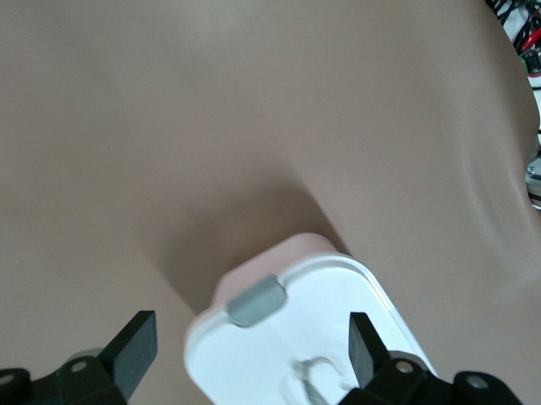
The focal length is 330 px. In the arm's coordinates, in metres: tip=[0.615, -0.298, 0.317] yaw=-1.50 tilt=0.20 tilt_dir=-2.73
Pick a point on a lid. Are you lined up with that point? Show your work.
Lid: pixel (271, 346)
Where the gripper would land: (250, 188)
Error right in the image ~ 0.018 m
Error up in the image ~ -0.145 m
Image right, in the arm's axes = (cos(yaw), sin(yaw)) = (cos(-1.50), sin(-1.50)) = (0.071, -0.997)
Image up, in the arm's axes = (-sin(yaw), cos(yaw)) = (0.997, 0.071)
Move = error right * image right + error up * image up = 0.018 * (0.071, -0.997) + (-0.145) * (0.997, 0.071) = (-0.143, -0.028) m
Target = tip + move = (0.615, -0.298) + (-0.143, -0.028) = (0.472, -0.326) m
Distance to move = sqrt((-0.143)**2 + (-0.028)**2) = 0.146 m
Lined up (within 0.02 m)? 0.146 >= 0.02, so no
